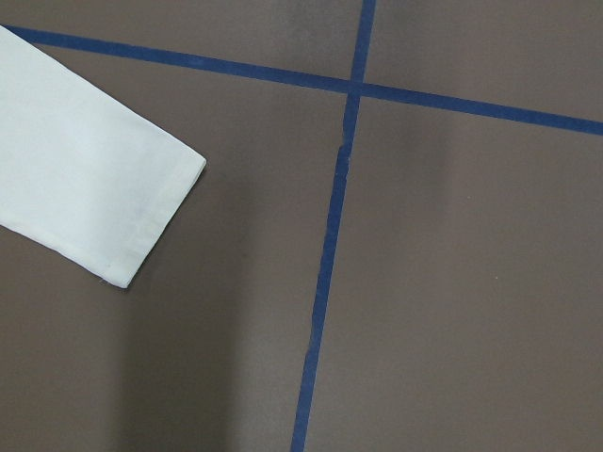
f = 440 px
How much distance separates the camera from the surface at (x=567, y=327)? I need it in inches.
13.3 inches
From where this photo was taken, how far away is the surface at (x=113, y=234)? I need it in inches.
12.8 inches
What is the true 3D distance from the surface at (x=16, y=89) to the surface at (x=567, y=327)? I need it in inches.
18.0 inches
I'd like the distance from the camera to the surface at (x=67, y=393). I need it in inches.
13.0 inches
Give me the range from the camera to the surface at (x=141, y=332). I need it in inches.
13.0 inches
